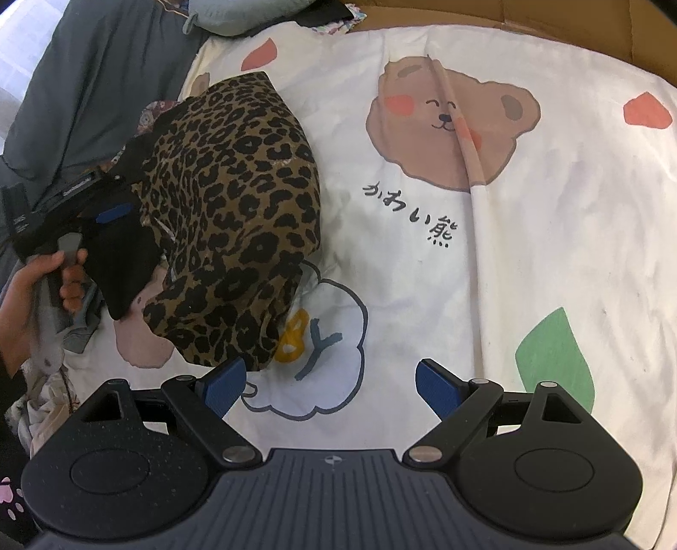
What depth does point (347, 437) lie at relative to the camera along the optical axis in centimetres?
20.7

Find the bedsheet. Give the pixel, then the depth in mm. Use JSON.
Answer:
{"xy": [530, 262], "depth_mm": 194}

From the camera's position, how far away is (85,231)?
0.284m

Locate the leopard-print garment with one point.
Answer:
[240, 219]

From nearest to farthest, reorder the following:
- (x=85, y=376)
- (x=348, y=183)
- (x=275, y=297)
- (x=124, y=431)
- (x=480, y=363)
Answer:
1. (x=124, y=431)
2. (x=480, y=363)
3. (x=275, y=297)
4. (x=348, y=183)
5. (x=85, y=376)

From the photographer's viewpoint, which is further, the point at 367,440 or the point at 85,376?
the point at 85,376

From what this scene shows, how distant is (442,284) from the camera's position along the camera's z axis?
0.222 meters

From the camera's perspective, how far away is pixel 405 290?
23.3 cm

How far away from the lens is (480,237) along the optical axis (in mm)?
214

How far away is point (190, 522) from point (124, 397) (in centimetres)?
4.9

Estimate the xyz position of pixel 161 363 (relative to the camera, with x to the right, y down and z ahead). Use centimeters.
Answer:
(-20.9, 10.3, 32.5)

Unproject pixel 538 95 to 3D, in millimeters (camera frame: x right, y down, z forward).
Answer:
(202, -186, 238)

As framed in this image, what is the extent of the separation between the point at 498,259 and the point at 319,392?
16.6 centimetres

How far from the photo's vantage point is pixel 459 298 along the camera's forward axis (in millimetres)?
212

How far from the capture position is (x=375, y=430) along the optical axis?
7.92 inches

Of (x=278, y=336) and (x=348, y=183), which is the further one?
(x=348, y=183)

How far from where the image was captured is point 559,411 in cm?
7.0

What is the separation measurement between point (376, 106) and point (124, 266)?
413mm

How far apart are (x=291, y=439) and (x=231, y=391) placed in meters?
0.146
